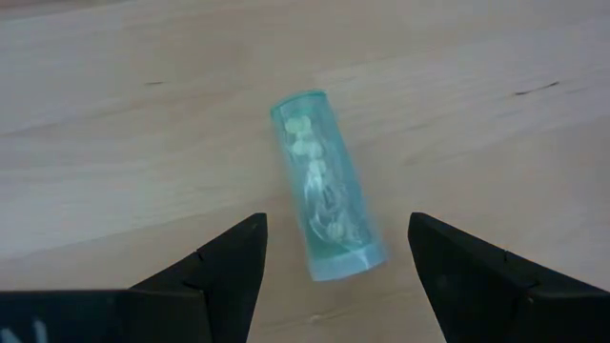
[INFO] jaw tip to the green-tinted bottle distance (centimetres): 1.5
